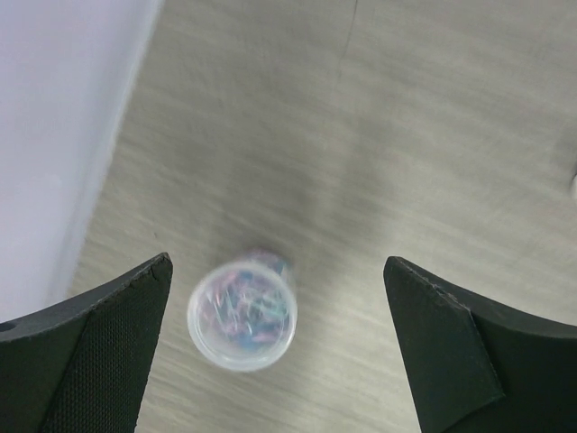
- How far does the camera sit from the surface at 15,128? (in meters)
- 0.235 m
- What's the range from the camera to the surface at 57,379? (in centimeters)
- 7.3 cm
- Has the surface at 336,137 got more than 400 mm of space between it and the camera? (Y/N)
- N
